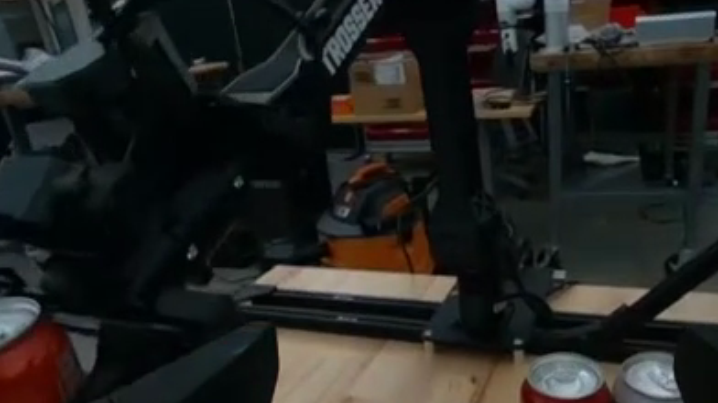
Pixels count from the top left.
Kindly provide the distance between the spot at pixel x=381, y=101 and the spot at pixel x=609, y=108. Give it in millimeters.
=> Straight line: 1290mm.
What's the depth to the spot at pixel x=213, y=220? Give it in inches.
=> Approximately 13.9in.
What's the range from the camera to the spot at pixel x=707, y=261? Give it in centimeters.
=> 53.3cm, roughly.
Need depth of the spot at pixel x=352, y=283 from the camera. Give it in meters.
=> The depth is 0.891m.
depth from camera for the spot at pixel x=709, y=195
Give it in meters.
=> The spot at pixel x=709, y=195 sits about 3.074m away.
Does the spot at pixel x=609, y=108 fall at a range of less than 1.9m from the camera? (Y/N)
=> N
